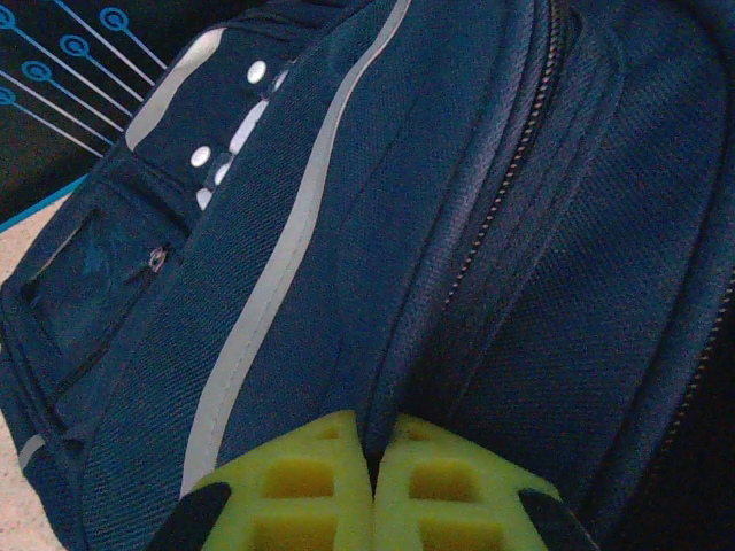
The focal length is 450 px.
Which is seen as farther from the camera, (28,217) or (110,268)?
(28,217)

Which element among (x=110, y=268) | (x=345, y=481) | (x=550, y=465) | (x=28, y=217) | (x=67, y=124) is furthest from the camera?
(x=28, y=217)

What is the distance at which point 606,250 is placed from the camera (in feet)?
0.300

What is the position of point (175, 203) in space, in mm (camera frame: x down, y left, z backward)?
(-45, 122, -283)

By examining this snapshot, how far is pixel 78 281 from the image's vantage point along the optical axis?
0.285 m

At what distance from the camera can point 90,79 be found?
35.2 cm

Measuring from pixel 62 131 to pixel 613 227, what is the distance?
0.446 meters

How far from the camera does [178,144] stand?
0.978 ft

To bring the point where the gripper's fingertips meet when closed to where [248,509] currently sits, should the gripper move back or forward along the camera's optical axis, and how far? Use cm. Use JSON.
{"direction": "back", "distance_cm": 3.5}

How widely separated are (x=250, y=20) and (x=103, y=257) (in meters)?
0.198

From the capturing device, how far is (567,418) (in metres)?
0.086

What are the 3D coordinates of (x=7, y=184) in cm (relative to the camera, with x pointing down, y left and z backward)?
(-8.5, 33.8, -41.6)

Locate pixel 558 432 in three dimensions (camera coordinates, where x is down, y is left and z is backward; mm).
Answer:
(30, -37, -86)

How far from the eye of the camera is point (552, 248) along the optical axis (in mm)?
92

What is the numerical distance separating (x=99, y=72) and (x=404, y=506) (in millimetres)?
409

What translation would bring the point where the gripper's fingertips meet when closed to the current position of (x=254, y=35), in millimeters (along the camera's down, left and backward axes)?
(-201, 80, -215)

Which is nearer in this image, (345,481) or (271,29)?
(345,481)

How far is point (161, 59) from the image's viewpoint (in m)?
0.356

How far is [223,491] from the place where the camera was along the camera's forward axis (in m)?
0.062

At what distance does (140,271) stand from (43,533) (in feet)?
0.631

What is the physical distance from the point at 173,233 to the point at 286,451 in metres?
0.232

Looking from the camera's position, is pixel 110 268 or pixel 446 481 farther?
pixel 110 268

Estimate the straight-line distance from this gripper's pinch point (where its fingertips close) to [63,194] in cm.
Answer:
46.5

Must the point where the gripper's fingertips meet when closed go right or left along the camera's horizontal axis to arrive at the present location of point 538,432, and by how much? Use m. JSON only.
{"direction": "right", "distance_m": 0.032}

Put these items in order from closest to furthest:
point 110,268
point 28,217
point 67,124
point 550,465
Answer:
1. point 550,465
2. point 110,268
3. point 67,124
4. point 28,217

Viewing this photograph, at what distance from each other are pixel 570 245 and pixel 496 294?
0.020 metres

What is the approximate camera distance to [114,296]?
272 mm
